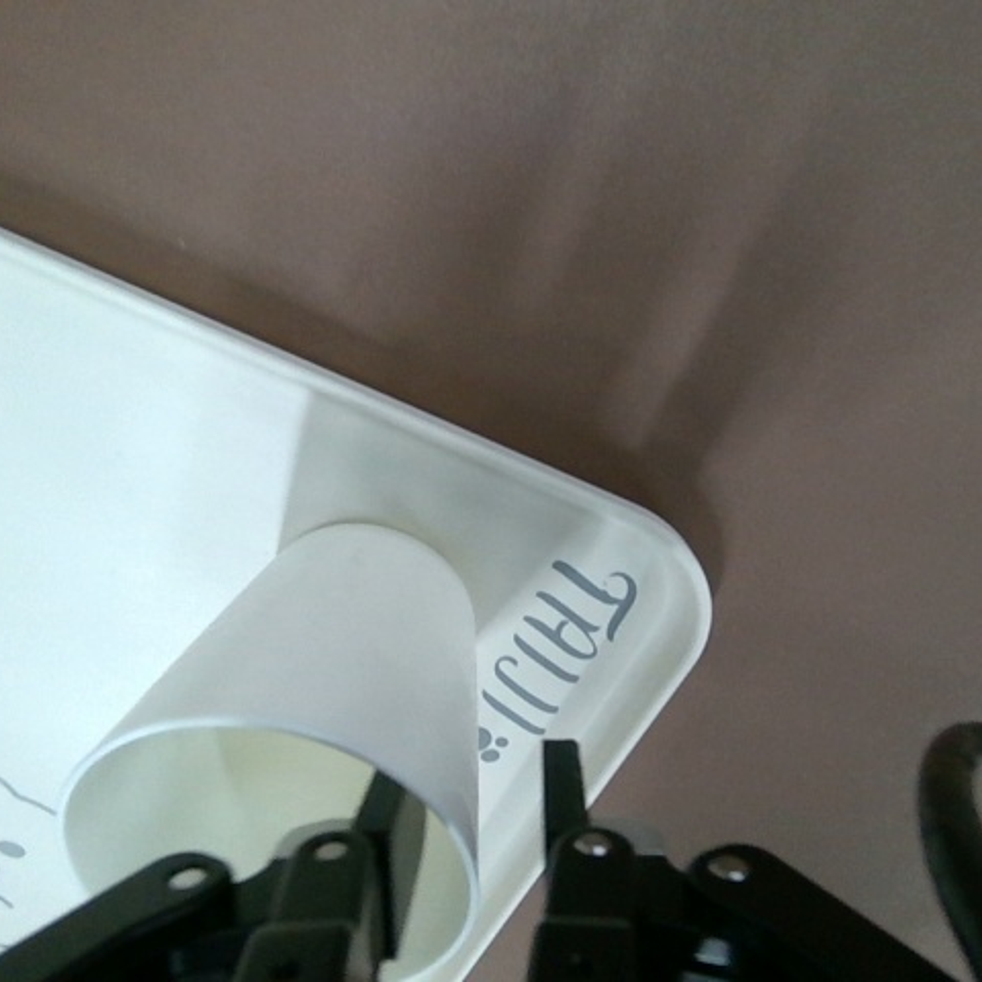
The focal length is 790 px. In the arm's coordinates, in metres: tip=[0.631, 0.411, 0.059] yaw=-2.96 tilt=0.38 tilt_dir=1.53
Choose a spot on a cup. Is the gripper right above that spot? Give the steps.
Cup: at (354, 655)
Spot straight below the gripper: (480, 782)
Offset right in the image ≈ -0.022 m
Offset up in the image ≈ 0.034 m
Image right, in the arm's axes = (cos(yaw), sin(yaw)) = (cos(-2.96), sin(-2.96)) = (-0.984, -0.181)
Image up, in the arm's axes = (-sin(yaw), cos(yaw)) = (0.181, -0.984)
Move = offset right · image right + offset up · image up = -0.022 · (-0.984, -0.181) + 0.034 · (0.181, -0.984) = (0.028, -0.029) m
Target = tip + move = (0.631, 0.411) + (0.028, -0.029) = (0.659, 0.382) m
Distance to move = √(0.028² + (-0.029)²) = 0.040 m
Lined up (within 0.02 m)? 0.040 ≥ 0.02, so no
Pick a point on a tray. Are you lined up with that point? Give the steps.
Tray: at (78, 449)
Spot straight below the gripper: (480, 782)
Offset right in the image ≈ -0.107 m
Offset up in the image ≈ 0.047 m
Image right, in the arm's axes = (cos(yaw), sin(yaw)) = (cos(-2.96), sin(-2.96)) = (-0.984, -0.181)
Image up, in the arm's axes = (-sin(yaw), cos(yaw)) = (0.181, -0.984)
Move = offset right · image right + offset up · image up = -0.107 · (-0.984, -0.181) + 0.047 · (0.181, -0.984) = (0.114, -0.027) m
Target = tip + move = (0.631, 0.411) + (0.114, -0.027) = (0.745, 0.384) m
Distance to move = √(0.114² + (-0.027)²) = 0.117 m
Lined up (within 0.02 m)? 0.117 ≥ 0.02, so no
